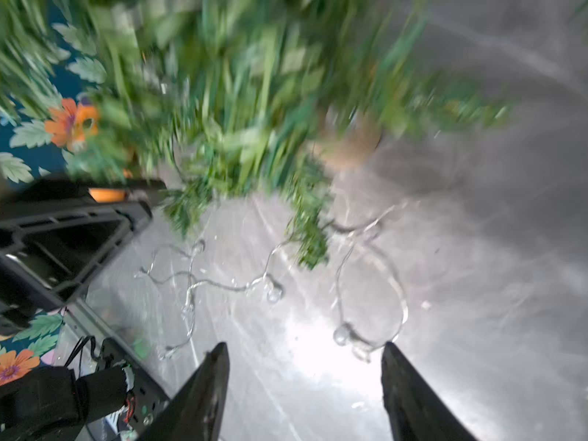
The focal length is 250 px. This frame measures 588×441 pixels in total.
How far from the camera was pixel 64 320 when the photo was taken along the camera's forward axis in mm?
611

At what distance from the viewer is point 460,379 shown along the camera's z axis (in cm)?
20.5

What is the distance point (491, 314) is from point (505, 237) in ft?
0.195

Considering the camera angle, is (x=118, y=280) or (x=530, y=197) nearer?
(x=530, y=197)

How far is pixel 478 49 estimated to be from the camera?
227 millimetres

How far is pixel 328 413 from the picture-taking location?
25.8 cm

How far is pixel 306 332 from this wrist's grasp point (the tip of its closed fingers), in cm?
19.8

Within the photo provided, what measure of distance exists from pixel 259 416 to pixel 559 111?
0.409 metres

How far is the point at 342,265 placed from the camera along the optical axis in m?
0.270

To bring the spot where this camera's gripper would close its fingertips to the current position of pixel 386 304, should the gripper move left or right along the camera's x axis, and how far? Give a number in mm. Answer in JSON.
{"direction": "right", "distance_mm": 88}

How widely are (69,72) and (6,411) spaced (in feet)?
1.872

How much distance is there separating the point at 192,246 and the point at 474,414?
15.18 inches

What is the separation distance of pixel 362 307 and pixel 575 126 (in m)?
0.223

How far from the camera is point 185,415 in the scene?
71 millimetres

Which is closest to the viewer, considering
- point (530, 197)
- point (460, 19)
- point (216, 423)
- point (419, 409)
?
point (419, 409)

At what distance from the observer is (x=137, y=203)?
0.173 meters

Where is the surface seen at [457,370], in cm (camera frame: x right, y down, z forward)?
(13.7, 11.7, 20.7)

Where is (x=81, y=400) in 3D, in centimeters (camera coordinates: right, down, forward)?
(-30.3, 23.9, 36.3)

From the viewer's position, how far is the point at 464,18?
9.31 inches

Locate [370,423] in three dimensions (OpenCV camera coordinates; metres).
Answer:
(0.073, 0.179, 0.236)

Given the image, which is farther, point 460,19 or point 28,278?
point 460,19

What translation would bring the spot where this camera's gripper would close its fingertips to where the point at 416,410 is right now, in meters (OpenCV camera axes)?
(0.029, -0.003, -0.032)

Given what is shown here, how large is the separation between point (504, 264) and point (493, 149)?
93mm

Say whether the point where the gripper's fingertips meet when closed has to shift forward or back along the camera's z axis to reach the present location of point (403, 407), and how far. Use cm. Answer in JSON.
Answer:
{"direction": "back", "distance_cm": 2.4}

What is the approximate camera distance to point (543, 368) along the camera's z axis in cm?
18.1

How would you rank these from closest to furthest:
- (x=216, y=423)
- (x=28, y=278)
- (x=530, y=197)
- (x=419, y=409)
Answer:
(x=419, y=409) < (x=216, y=423) < (x=28, y=278) < (x=530, y=197)

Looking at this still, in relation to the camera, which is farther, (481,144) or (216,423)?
(481,144)
